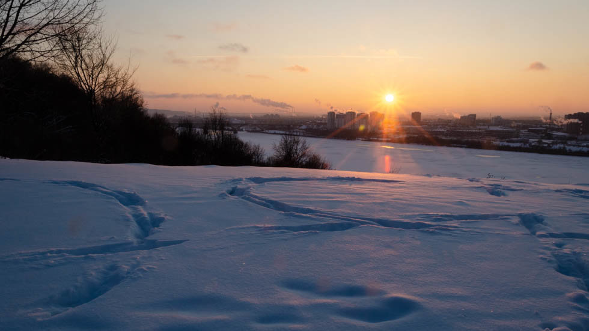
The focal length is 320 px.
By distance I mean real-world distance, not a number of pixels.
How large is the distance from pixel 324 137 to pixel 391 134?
58.6ft

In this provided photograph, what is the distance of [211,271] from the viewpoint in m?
2.02

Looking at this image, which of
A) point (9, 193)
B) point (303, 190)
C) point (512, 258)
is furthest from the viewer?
point (303, 190)

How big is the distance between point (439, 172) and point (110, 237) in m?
24.6

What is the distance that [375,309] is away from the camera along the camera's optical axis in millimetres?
1683

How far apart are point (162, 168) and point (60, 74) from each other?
1578cm

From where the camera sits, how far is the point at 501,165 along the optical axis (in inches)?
1107

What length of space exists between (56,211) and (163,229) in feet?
3.52

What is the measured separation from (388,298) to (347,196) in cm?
251

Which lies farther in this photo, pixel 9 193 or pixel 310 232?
pixel 9 193

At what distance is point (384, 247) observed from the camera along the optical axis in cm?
250

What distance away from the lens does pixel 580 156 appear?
109ft

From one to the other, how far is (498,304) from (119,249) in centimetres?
244

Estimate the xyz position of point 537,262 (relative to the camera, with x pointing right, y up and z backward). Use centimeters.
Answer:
(173, -69, -229)

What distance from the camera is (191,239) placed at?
8.28 feet

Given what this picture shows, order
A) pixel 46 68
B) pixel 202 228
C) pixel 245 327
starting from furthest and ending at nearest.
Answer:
pixel 46 68 → pixel 202 228 → pixel 245 327

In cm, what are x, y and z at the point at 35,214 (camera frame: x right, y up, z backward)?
(-228, -43, -283)

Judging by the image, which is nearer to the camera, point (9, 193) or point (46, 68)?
point (9, 193)

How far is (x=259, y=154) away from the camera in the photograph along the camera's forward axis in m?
24.0

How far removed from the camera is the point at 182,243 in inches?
96.3

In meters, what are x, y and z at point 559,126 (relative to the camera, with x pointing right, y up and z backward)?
(44.09, 6.51, -53.69)

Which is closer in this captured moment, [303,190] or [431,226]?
[431,226]

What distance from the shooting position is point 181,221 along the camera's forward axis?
9.68 feet
